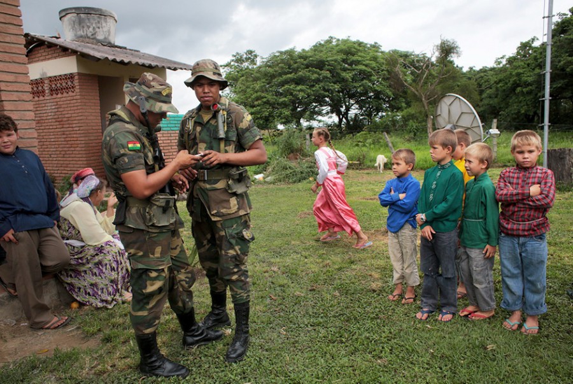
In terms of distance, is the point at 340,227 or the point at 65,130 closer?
the point at 340,227

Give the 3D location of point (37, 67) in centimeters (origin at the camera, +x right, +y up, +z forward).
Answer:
(-679, 339, 1090)

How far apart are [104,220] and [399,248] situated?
318 cm

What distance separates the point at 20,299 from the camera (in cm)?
356

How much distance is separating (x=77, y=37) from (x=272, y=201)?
7835mm

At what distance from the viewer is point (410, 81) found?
31234mm

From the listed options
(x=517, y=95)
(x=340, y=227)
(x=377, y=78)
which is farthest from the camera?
(x=377, y=78)

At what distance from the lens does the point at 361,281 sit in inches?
175

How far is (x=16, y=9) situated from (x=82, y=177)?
1.95m

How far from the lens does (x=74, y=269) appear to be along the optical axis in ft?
13.1

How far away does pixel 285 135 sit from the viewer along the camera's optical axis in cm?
1466

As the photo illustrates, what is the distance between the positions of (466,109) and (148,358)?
17.4 feet

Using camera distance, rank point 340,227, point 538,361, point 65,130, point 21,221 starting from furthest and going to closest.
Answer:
point 65,130
point 340,227
point 21,221
point 538,361

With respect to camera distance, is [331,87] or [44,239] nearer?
[44,239]

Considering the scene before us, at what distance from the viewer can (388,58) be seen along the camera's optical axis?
30.5 m

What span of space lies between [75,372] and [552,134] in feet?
75.2

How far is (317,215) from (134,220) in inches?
146

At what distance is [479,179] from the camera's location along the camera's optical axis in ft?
11.2

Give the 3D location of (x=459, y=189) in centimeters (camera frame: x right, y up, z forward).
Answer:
(143, 2, 329)

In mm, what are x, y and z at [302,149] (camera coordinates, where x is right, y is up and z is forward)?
(584, 1573, 14930)

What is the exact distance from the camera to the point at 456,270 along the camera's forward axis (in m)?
3.58

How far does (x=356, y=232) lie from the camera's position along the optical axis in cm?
575

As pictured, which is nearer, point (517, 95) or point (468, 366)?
point (468, 366)
